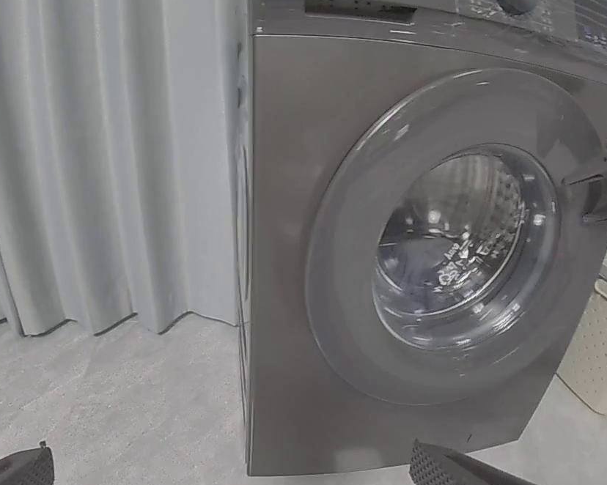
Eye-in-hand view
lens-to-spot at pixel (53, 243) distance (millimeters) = 879
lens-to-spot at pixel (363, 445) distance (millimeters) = 630
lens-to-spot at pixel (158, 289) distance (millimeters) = 973
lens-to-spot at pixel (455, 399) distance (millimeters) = 613
